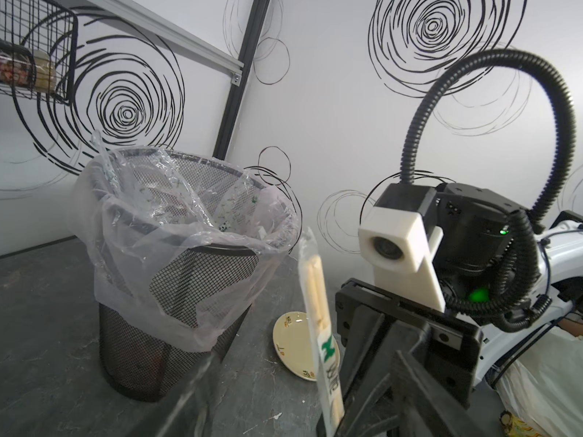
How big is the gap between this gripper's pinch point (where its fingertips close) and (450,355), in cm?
12.1

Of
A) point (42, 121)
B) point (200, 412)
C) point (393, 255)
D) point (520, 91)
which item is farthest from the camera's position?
point (520, 91)

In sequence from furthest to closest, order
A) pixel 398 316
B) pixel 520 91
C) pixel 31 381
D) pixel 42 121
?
pixel 520 91
pixel 42 121
pixel 31 381
pixel 398 316

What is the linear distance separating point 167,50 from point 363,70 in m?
0.470

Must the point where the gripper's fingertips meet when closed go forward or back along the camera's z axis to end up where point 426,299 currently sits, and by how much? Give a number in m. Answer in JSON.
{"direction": "forward", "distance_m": 0.065}

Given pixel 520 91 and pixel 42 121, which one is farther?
pixel 520 91

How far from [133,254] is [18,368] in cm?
29.1

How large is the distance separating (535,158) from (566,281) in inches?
13.53

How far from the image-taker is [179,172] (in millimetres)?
385

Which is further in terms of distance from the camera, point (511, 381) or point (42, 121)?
point (511, 381)

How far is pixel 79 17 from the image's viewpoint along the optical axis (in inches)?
16.01

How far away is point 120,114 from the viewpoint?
0.536 metres

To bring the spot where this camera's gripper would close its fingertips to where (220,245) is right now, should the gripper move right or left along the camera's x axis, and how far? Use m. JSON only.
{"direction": "left", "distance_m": 0.070}

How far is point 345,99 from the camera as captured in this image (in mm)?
673

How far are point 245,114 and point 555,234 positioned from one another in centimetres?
77.2

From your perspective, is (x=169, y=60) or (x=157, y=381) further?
(x=169, y=60)

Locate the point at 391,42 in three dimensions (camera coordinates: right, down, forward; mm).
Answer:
(253, -411, 603)

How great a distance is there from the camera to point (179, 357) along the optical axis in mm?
310

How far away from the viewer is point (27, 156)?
0.439 metres

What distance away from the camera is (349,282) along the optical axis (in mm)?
202

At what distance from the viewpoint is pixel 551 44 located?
49.4 cm

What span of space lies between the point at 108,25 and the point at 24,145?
236mm

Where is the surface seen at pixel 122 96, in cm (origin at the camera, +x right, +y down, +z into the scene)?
(-34.4, -23.4, 52.2)

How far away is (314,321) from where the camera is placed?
9.1cm

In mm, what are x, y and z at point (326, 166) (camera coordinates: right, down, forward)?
(108, -146, 733)

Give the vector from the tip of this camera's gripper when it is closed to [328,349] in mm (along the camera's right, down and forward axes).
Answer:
(11, -1, 6)

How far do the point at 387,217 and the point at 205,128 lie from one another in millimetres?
738
